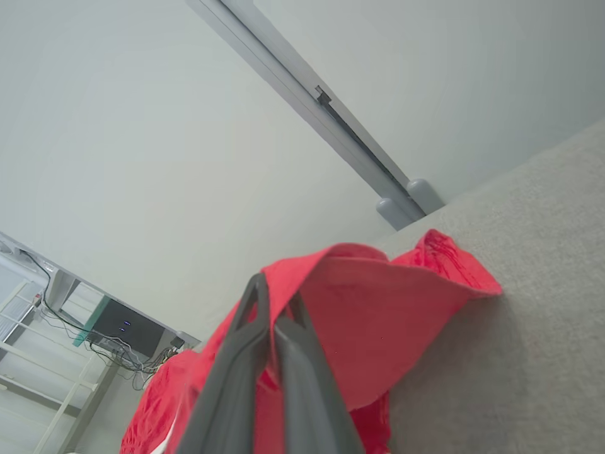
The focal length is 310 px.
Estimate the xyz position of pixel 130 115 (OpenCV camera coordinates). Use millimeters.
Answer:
(-354, -231, 622)

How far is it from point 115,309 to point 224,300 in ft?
4.034

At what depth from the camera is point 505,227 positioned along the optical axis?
27.5cm

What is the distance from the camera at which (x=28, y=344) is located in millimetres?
2041

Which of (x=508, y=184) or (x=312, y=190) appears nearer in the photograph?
(x=508, y=184)

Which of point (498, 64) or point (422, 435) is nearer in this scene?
point (422, 435)

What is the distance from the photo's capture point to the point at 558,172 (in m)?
0.278

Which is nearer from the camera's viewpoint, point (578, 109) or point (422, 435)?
point (422, 435)

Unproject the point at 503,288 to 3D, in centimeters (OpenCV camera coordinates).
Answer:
(14.4, 4.5, 23.6)

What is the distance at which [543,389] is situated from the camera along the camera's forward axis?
0.579 feet

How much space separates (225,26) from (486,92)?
0.430 m

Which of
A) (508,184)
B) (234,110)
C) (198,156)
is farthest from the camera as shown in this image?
(198,156)

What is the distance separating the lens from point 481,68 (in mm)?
514

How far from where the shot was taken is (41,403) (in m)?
2.011

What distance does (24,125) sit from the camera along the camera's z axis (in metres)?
0.653

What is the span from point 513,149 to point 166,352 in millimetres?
1967

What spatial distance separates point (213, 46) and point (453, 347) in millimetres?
561

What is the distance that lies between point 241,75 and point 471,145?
0.421m

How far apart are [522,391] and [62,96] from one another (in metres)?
0.839

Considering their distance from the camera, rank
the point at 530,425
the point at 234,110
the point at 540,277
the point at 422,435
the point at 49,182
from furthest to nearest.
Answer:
the point at 49,182 → the point at 234,110 → the point at 540,277 → the point at 422,435 → the point at 530,425

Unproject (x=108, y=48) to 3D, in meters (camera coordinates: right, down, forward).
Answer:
(-0.352, -0.326, 0.547)

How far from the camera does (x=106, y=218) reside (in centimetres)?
81.5

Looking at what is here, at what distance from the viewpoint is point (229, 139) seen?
636mm
